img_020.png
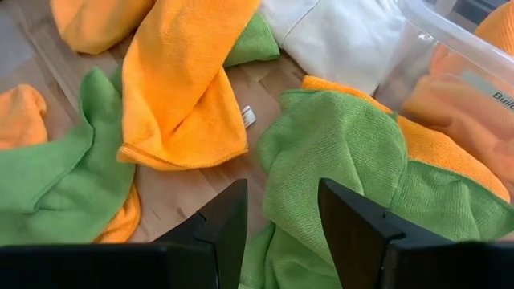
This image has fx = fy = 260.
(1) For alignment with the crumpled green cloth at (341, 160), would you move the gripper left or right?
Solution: Right
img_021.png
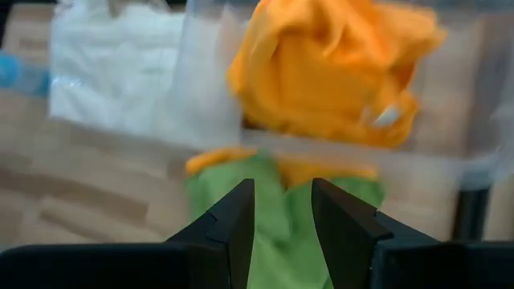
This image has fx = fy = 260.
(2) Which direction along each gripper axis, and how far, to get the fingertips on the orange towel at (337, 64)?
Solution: 4.8cm to the right / 4.4cm up / 11.6cm forward
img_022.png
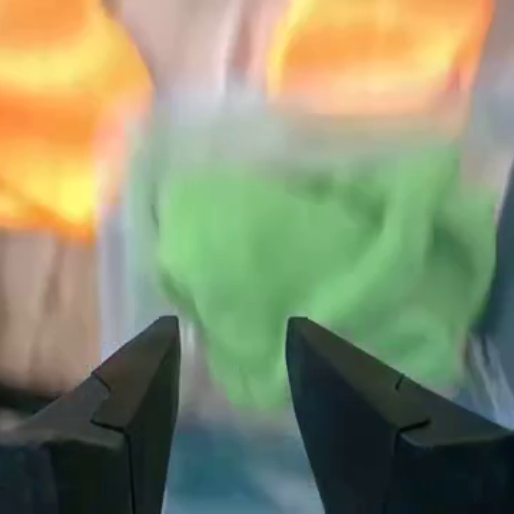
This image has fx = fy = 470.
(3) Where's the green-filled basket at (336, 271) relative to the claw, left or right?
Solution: Right
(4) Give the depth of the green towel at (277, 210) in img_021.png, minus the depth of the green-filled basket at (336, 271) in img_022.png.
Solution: -5.3cm
